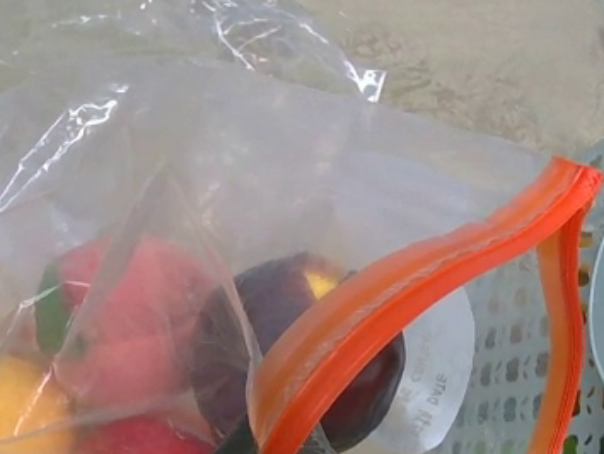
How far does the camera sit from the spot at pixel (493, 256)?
123 mm

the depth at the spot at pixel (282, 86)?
412 mm

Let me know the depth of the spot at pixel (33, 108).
348 mm

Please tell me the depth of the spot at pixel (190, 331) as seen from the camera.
246 mm

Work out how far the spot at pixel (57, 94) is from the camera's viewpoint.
355 mm

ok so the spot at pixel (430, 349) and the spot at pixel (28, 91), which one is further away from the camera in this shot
The spot at pixel (28, 91)

